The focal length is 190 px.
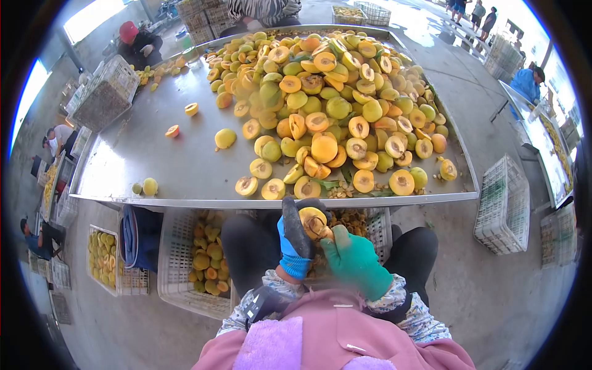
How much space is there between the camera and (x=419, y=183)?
1.498ft

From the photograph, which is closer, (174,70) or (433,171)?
(433,171)

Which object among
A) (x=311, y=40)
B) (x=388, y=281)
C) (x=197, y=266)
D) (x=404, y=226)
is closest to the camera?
(x=388, y=281)

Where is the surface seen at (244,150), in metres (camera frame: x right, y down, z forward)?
(-0.175, -0.110, 0.572)

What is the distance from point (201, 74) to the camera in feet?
2.699

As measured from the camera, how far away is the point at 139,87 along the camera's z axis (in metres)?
0.859

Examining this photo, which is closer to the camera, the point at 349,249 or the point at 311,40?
the point at 349,249

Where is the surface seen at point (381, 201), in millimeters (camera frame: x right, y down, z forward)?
(194, 36, 428)

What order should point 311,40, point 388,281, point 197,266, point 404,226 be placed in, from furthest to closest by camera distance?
point 404,226 → point 197,266 → point 311,40 → point 388,281

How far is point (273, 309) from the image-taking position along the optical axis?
28.2 centimetres

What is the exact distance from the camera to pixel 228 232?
1.397 ft

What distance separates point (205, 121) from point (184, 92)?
324mm

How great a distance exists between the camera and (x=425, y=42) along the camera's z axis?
154.3 centimetres

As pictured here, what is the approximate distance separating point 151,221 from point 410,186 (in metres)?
0.908

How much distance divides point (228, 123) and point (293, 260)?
0.544m

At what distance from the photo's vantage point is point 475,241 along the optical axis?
0.699 metres

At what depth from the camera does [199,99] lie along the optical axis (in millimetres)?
724

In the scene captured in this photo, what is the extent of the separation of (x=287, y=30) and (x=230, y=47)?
406 mm

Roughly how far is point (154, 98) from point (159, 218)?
734mm

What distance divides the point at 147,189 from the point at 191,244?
346 mm

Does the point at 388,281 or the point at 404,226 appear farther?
the point at 404,226

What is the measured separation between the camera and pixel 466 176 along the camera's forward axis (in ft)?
1.476

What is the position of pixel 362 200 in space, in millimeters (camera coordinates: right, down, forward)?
(145, 34, 428)
